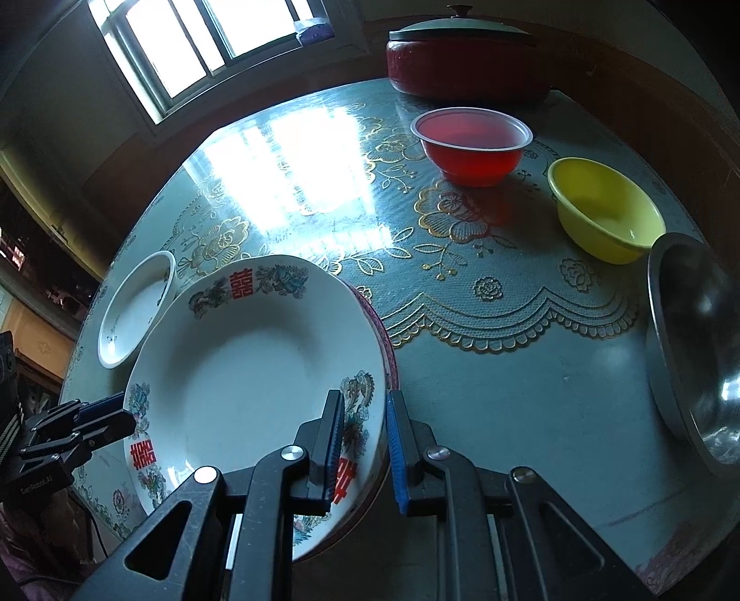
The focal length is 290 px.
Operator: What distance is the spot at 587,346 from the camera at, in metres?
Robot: 0.146 m
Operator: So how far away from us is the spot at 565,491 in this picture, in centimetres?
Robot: 11.0 cm
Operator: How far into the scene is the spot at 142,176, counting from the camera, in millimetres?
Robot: 1303 mm
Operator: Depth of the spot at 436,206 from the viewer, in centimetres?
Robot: 23.7 cm
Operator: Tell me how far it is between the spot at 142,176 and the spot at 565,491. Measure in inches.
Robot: 90.4 in
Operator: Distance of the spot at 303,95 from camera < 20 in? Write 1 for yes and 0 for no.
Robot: 0
